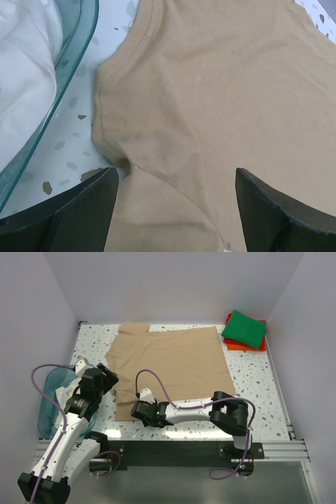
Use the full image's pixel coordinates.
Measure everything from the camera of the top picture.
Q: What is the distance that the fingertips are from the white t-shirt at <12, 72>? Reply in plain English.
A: Distance from the fingertips to the white t-shirt at <12, 72>: 13.7 centimetres.
